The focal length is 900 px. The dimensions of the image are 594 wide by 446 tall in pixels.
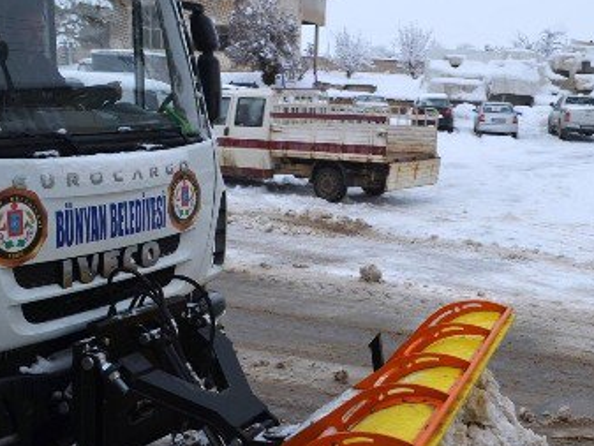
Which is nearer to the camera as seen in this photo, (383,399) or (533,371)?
(383,399)

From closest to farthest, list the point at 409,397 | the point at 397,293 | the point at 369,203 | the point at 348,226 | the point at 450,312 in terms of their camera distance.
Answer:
the point at 409,397 → the point at 450,312 → the point at 397,293 → the point at 348,226 → the point at 369,203

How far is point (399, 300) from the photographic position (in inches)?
342

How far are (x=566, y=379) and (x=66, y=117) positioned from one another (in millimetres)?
4143

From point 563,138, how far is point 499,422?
32574 mm

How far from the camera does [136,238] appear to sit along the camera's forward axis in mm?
3981

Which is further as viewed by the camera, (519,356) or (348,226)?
(348,226)

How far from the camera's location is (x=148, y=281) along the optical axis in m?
3.94

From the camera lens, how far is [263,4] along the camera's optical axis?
43.0 m

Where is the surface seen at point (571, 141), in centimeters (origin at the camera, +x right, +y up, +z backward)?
(1076, 316, -3418)

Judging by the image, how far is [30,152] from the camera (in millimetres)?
3599

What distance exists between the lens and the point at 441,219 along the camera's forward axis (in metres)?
13.9

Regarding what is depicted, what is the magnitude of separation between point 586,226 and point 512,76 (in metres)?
40.3

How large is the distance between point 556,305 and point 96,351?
19.5ft

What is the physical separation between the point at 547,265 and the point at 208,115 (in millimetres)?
6805

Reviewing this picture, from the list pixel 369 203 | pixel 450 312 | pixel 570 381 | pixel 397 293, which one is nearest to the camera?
pixel 450 312

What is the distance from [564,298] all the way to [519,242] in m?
3.21

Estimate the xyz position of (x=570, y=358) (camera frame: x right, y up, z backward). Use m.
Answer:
(2.13, -1.06, -6.87)

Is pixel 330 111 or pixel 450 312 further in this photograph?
pixel 330 111

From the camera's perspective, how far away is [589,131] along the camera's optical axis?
33964mm

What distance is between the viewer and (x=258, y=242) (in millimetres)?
11683

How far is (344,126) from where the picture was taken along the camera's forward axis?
1547 cm

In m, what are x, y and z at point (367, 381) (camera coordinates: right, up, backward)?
(0.30, -0.66, -3.77)
